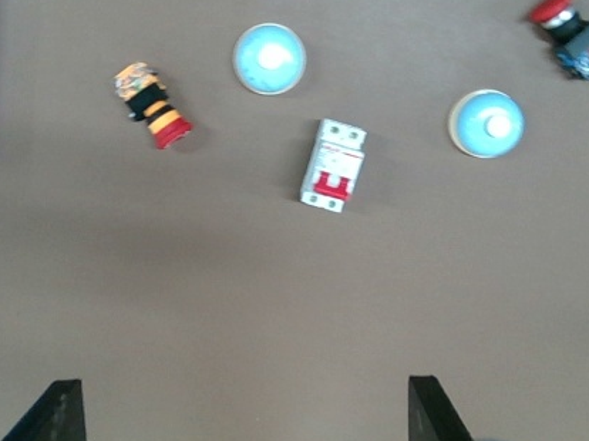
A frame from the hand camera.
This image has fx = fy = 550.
- Treating the picture as a map oriented with north at the top, which is further south: the red-capped button at column 555, row 3 or the white breaker?
- The white breaker.
- If you walked around to the far side and faced the camera, would the white breaker be on your left or right relative to the red-capped button at column 555, row 3?
- Right.
- For the shortest reach from an image edge to the red-capped button at column 555, row 3, should the arm enter from the right or left edge?
- Right.
